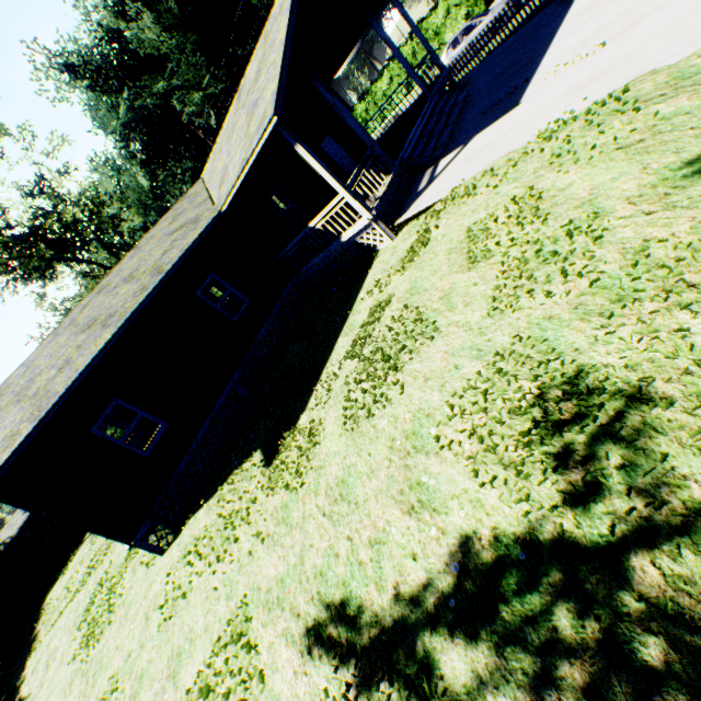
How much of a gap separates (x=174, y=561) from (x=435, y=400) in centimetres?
798

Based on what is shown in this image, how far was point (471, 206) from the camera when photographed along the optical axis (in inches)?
287

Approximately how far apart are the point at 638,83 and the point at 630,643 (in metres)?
8.18

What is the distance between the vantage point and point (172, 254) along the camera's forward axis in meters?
11.0

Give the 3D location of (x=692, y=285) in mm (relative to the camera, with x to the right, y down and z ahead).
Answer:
(3231, -615, 3309)

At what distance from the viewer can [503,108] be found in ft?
32.3

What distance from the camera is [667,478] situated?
2543 millimetres

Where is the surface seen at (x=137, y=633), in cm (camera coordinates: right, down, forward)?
(-474, 630, 780)

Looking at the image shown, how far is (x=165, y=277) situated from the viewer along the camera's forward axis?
398 inches

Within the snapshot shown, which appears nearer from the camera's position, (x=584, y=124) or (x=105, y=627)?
(x=584, y=124)

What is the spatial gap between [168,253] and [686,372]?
41.6 ft

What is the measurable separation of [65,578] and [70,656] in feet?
34.7

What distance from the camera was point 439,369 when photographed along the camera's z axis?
5.11m

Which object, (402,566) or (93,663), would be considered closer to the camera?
(402,566)

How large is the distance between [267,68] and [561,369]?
36.7 ft

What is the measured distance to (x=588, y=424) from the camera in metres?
3.20

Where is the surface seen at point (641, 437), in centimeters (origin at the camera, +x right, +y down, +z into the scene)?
(239, 72, 288)

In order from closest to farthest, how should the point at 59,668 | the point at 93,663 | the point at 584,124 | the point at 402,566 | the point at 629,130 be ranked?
the point at 402,566, the point at 629,130, the point at 584,124, the point at 93,663, the point at 59,668

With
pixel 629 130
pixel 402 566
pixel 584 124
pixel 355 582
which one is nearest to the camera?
pixel 402 566

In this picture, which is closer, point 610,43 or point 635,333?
point 635,333

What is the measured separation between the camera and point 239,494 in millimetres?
7934

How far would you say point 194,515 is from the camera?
943 cm

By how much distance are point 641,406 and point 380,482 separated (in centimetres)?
301
